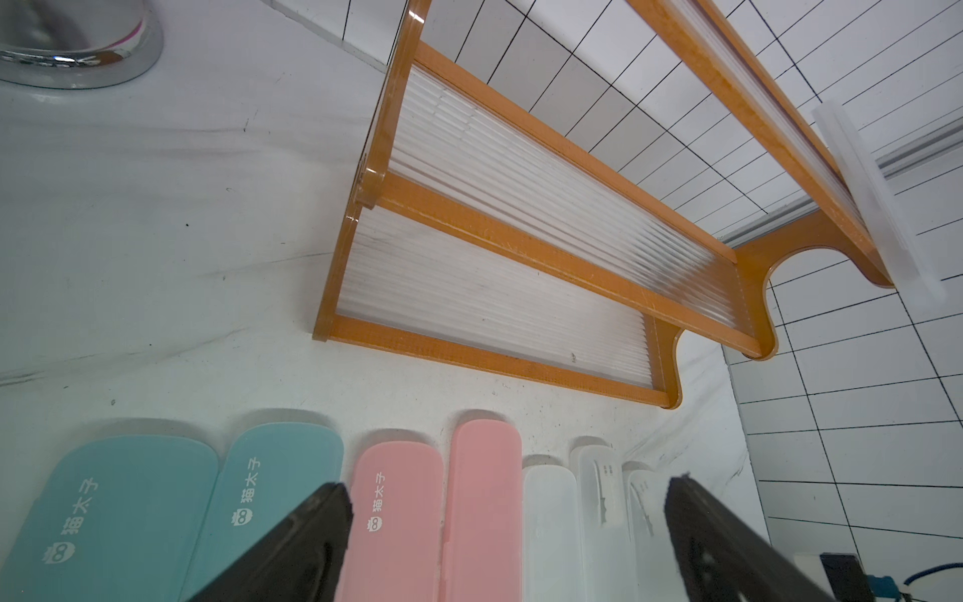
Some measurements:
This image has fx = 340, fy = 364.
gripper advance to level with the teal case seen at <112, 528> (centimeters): 5
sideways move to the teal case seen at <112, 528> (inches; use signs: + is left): 9
